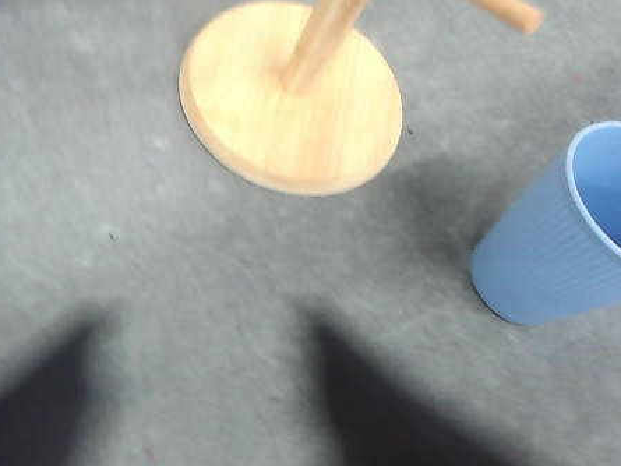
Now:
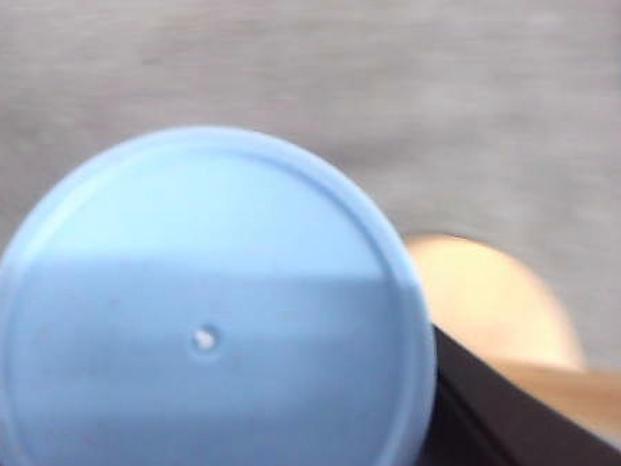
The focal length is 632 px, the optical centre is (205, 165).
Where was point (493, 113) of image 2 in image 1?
out of view
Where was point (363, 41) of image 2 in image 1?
out of view
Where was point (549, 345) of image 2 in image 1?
[360, 55]
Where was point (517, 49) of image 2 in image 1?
out of view
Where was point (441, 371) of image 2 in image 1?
on the gripper
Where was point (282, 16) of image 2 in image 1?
out of view
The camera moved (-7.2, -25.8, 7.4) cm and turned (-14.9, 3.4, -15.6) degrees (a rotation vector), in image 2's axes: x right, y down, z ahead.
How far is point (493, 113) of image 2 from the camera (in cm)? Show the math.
Same point in image 1: out of view, so can't triangulate
Estimated depth ≈ 38.3 cm
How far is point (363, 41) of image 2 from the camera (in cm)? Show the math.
Same point in image 1: out of view, so can't triangulate
Estimated depth ≈ 36.3 cm
